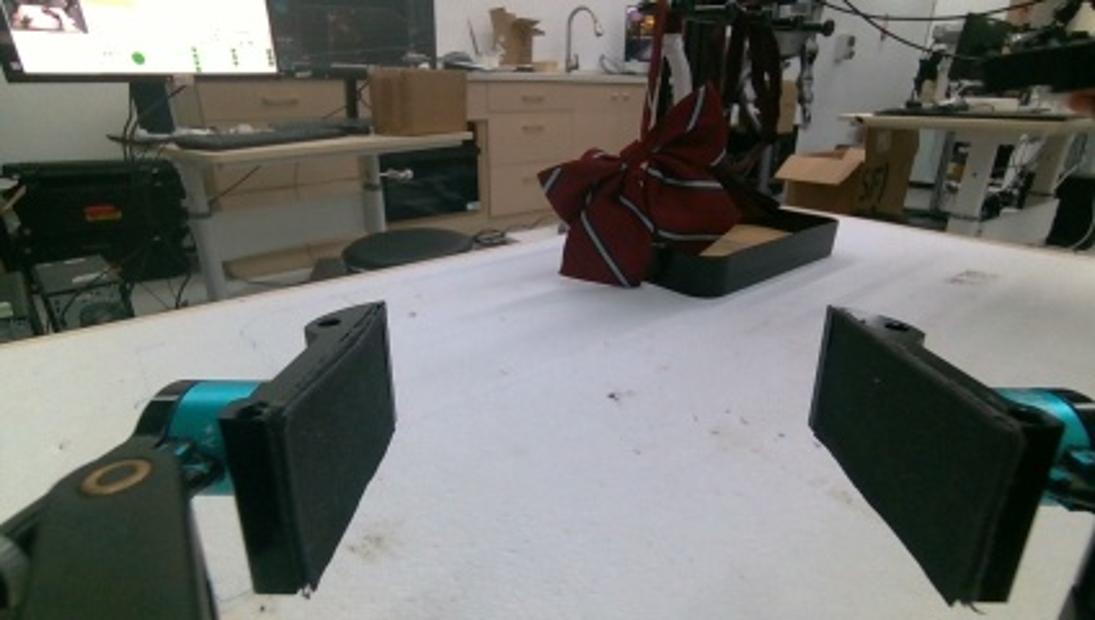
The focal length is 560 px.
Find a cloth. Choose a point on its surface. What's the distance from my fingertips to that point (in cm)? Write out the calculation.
Where the fingertips would meet: at (595, 347), depth ≈ 11.4 cm
Cloth: at (636, 200), depth ≈ 38.5 cm
Ahead = object depth − fingertip depth = 38.5 − 11.4 = 27.1 cm
Right of the fingertips ≈ 5.1 cm
Down from the fingertips ≈ -8.3 cm
Distance = √(ahead² + right² + down²) = √(27.1² + 5.1² + (-8.3)²) = 28.8 cm
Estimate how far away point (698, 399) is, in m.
0.263
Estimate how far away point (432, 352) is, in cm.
30.8
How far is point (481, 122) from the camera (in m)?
2.795
